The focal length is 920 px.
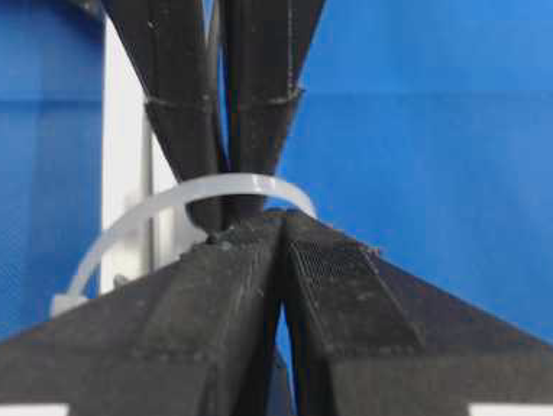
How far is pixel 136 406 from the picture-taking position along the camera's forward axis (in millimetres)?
70

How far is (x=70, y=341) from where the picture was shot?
0.272 ft

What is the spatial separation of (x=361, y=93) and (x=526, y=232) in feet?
0.232

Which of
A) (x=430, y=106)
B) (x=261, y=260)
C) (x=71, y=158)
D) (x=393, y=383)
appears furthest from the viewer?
(x=430, y=106)

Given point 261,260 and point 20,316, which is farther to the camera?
point 20,316

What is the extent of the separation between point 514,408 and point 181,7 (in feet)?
0.289

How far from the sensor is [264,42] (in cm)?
14.6

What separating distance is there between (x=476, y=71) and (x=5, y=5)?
0.535 ft

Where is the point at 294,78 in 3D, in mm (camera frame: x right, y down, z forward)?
(3, -21, 150)

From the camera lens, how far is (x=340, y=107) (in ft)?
0.981

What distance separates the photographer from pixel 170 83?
14.4 cm

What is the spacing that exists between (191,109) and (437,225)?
5.61 inches

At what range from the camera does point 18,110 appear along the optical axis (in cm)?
28.6

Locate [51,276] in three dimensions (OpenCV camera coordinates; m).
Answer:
(-0.061, 0.019, 0.251)

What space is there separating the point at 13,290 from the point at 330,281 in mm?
162

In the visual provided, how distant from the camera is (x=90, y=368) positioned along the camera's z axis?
2.93 inches

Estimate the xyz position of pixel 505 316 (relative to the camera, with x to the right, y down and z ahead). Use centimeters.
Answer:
(6.4, 3.0, 25.7)

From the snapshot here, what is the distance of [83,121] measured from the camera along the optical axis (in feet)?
0.938

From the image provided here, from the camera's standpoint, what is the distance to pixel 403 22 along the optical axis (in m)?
0.327

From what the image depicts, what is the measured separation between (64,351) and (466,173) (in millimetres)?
224

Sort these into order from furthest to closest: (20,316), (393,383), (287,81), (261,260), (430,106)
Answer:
(430,106) → (20,316) → (287,81) → (261,260) → (393,383)

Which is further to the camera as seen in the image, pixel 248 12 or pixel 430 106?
pixel 430 106

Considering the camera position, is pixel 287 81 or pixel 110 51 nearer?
pixel 287 81
